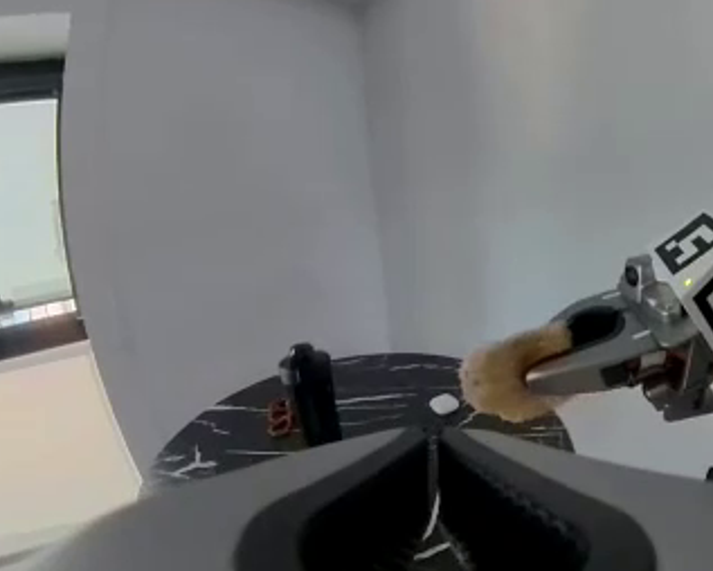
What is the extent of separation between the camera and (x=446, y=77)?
94.1 centimetres

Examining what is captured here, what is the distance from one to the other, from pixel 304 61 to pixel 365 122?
0.34 metres

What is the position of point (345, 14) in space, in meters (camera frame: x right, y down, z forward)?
(-0.098, -1.149, 1.217)

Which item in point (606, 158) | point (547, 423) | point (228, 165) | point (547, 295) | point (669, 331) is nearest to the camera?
point (669, 331)

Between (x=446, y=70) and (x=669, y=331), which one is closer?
(x=669, y=331)

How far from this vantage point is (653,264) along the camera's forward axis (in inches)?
7.53

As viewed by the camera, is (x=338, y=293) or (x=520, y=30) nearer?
(x=520, y=30)

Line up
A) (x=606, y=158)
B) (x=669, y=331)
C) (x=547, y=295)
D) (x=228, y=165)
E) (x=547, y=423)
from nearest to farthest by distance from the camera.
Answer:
(x=669, y=331), (x=547, y=423), (x=606, y=158), (x=547, y=295), (x=228, y=165)

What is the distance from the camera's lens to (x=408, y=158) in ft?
3.80

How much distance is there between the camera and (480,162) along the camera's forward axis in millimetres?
921

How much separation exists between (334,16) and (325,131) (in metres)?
0.53

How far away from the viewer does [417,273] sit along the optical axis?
124.9 cm

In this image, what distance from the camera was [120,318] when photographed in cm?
90.4

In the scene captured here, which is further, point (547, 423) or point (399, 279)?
point (399, 279)

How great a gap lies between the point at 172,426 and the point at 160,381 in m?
0.14

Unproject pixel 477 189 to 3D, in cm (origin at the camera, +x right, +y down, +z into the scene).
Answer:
(36.0, -29.1, 95.0)

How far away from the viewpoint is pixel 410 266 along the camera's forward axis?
49.87 inches

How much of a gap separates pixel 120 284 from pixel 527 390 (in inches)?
41.06

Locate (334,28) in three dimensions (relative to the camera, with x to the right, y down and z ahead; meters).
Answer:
(-0.136, -1.045, 1.191)

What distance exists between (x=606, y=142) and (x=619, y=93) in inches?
4.86

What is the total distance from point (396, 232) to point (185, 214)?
734 millimetres

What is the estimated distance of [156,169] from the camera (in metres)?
0.93

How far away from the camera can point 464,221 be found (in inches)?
40.15
